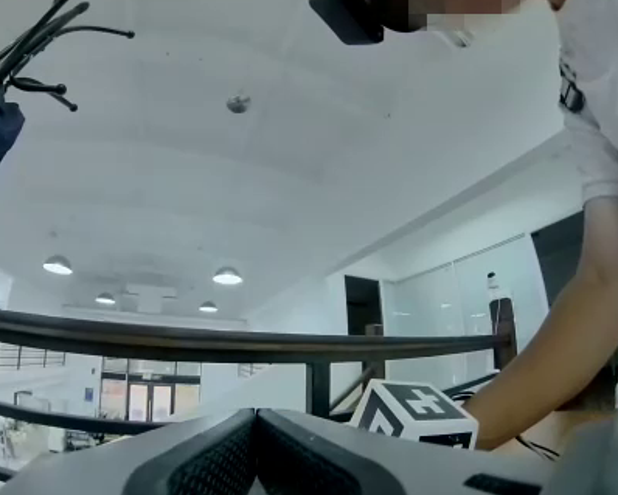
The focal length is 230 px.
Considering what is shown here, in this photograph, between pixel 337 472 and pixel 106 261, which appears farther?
pixel 106 261

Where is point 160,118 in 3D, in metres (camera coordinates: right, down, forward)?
(-1.804, -1.794, 2.608)

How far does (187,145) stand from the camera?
3.067 m

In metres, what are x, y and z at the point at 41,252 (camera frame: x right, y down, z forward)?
(-5.887, -0.282, 3.249)

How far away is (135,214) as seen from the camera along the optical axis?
3767mm

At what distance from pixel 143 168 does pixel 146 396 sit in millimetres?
5181

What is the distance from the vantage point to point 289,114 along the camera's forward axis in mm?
3001

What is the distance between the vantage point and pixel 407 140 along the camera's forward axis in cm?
283.9

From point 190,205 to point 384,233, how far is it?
10.874 feet

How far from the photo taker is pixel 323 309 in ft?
14.067

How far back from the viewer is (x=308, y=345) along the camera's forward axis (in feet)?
1.788

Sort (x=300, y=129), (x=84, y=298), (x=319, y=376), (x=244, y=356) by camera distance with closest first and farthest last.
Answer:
(x=244, y=356), (x=319, y=376), (x=300, y=129), (x=84, y=298)

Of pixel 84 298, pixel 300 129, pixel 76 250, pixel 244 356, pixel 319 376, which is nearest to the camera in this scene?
pixel 244 356

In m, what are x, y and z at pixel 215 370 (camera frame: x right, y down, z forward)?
(-1.899, 2.534, 4.154)

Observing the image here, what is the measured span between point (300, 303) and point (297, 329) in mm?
565

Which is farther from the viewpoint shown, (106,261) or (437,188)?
(106,261)

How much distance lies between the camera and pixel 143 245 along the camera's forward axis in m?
4.259

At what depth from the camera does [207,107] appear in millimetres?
2683

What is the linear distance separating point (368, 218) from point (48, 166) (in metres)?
4.995

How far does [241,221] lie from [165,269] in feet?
7.372

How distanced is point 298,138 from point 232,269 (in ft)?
8.290

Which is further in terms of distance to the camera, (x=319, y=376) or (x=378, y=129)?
(x=378, y=129)

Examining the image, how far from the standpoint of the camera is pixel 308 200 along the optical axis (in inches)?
179.93
